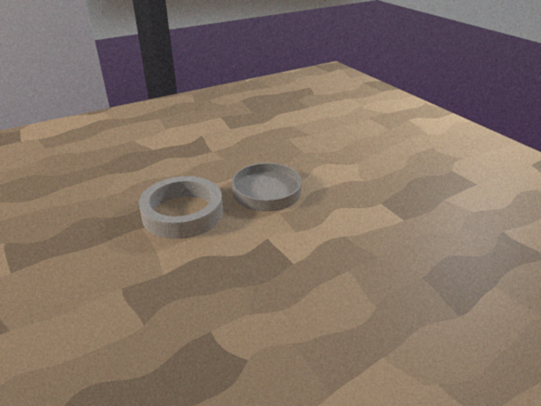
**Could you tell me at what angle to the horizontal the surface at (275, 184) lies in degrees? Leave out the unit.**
0

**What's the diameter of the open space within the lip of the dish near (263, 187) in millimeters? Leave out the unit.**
88

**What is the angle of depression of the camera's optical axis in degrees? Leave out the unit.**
35

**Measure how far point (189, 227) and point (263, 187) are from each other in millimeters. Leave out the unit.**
130

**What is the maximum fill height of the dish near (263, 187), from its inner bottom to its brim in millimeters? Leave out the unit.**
13

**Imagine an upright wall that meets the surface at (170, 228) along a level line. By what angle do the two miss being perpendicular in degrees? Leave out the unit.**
90

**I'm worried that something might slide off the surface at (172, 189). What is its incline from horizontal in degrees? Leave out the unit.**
90

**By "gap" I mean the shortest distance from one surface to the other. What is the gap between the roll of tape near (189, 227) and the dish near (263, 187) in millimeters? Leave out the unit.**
20

